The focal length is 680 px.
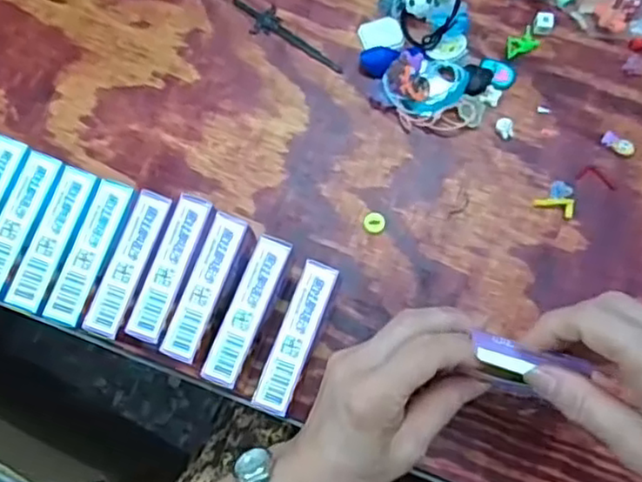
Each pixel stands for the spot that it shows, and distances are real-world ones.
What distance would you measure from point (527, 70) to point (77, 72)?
0.346 meters

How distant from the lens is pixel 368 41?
1.734 feet

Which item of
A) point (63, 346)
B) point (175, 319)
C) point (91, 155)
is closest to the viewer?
point (175, 319)

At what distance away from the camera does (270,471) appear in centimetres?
37.2

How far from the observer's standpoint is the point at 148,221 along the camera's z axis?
0.419m

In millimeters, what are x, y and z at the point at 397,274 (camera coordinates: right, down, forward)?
(54, 24, 480)

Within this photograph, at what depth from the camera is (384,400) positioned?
347 millimetres

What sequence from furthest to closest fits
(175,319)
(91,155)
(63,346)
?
(63,346), (91,155), (175,319)

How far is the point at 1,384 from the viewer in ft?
3.496

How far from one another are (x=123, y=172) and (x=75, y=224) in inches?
3.49

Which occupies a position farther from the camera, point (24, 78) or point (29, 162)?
point (24, 78)

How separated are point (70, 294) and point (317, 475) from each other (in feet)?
0.596

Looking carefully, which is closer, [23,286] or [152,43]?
[23,286]

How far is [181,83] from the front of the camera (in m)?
0.515

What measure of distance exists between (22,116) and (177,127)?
11.6 cm

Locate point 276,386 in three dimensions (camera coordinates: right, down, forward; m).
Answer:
(-0.026, 0.085, 0.394)

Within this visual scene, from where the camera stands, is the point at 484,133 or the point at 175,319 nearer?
the point at 175,319

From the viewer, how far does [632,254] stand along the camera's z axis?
487mm

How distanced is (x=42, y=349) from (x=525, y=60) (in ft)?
2.847

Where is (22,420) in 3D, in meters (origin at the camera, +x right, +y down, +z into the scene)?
(-0.471, 0.283, 1.070)

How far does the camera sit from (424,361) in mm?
346

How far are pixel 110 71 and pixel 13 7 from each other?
0.097m

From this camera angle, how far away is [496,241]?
487mm
